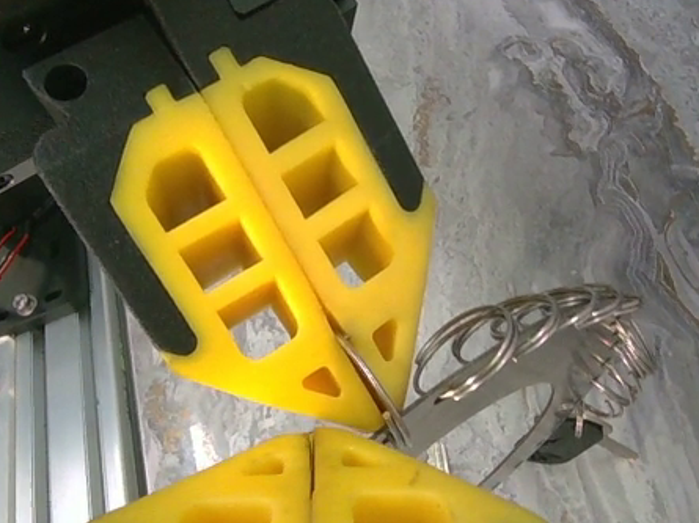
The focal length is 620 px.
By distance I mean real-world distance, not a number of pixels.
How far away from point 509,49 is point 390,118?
12.59 inches

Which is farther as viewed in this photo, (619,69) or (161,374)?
(619,69)

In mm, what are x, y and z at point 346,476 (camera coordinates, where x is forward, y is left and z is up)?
(77, 1, -26)

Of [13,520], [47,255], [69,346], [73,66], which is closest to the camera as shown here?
[73,66]

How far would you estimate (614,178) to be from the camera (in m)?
0.323

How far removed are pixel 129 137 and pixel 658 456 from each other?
0.247 metres

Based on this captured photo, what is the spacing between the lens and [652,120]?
33.6 centimetres

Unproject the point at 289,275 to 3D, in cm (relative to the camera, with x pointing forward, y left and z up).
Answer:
(9.5, 0.9, -0.2)

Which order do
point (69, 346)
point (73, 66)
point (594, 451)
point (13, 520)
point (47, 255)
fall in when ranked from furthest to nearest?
point (47, 255) → point (69, 346) → point (13, 520) → point (594, 451) → point (73, 66)

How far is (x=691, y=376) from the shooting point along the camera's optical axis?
0.877 ft

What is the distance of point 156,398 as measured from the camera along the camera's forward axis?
31.1 centimetres

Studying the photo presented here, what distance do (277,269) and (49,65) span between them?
0.046m

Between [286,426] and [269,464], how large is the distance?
8.45 inches

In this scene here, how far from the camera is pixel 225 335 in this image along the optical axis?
3.65 inches

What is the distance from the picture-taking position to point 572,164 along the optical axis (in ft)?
1.090

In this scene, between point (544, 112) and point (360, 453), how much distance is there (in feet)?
1.022

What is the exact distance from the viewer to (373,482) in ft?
0.248

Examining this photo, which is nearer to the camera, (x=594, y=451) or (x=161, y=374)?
(x=594, y=451)

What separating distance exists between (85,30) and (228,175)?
32 mm

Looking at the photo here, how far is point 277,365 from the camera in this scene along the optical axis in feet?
0.314

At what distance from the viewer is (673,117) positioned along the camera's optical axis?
0.335m

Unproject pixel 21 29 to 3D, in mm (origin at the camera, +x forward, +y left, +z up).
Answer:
(85, 48, 34)
